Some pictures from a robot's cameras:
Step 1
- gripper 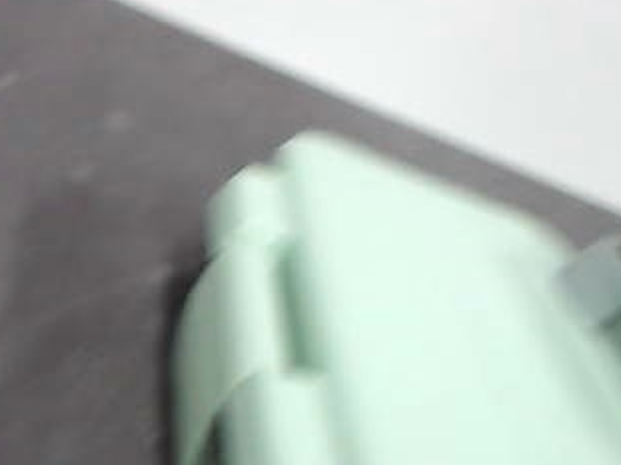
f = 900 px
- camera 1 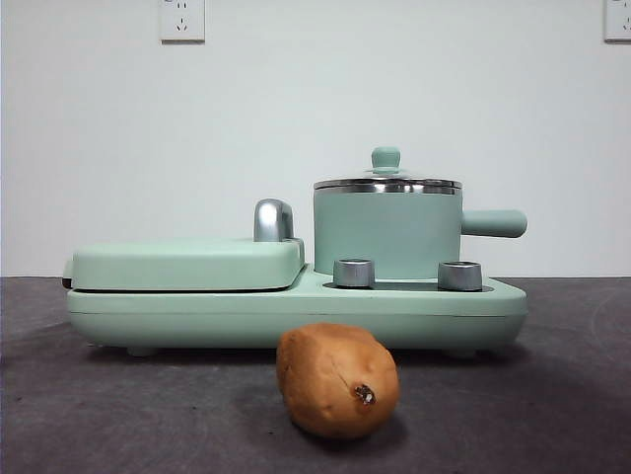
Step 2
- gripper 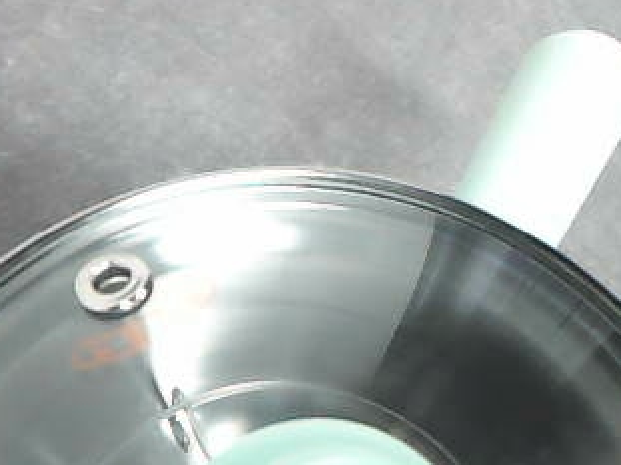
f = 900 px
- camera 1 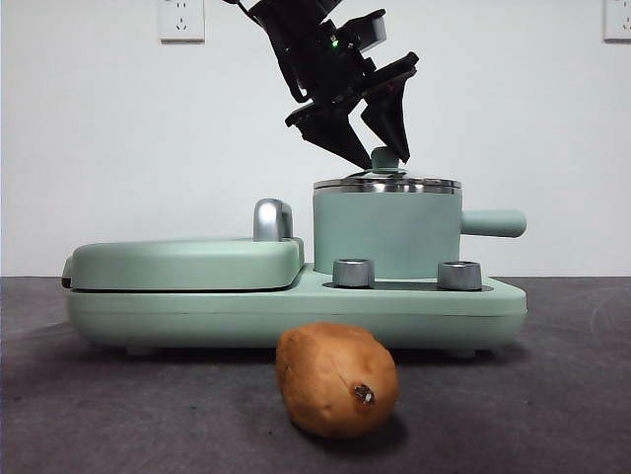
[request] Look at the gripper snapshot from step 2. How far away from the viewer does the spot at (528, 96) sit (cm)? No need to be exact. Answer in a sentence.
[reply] I'd say 23 cm.
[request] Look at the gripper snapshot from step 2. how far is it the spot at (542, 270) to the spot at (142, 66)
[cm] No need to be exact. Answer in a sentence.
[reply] That's roughly 23 cm.
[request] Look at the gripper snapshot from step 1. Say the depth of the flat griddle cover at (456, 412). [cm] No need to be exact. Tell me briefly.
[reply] Close to 30 cm.
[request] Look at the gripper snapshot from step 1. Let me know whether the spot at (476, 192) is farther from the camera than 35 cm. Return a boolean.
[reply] True
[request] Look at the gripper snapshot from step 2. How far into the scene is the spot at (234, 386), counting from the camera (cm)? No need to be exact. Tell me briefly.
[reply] Somewhere near 17 cm.
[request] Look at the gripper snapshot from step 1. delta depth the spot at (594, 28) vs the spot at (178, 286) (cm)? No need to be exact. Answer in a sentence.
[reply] The spot at (594, 28) is farther by 33 cm.
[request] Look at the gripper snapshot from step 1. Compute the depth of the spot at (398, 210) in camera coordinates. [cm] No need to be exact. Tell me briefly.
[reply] 41 cm from the camera.
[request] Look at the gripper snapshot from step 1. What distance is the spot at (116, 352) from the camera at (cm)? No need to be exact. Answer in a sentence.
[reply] It's about 38 cm away.
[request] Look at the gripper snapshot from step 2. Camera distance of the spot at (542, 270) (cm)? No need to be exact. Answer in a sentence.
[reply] It's roughly 17 cm from the lens.
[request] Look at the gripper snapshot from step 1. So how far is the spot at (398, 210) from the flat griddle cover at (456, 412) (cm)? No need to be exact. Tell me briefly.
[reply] Around 13 cm.
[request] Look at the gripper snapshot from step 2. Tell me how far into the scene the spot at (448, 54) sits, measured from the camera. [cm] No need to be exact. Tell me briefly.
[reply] Estimated at 38 cm.
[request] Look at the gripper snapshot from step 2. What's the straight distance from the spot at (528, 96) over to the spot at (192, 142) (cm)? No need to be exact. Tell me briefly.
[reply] ~15 cm
